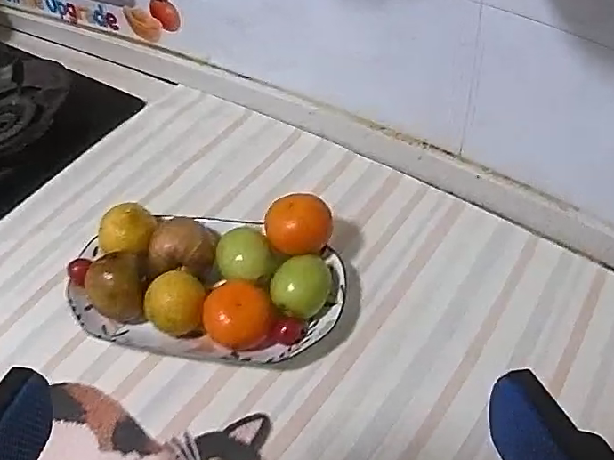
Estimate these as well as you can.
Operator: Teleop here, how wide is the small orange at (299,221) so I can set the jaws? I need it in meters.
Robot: Approx. 0.06 m.
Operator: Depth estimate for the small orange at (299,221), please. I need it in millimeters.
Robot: Approx. 504 mm.
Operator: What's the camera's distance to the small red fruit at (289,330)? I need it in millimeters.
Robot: Approx. 481 mm.
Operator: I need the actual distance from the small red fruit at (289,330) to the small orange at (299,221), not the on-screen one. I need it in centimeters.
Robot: Approx. 10 cm.
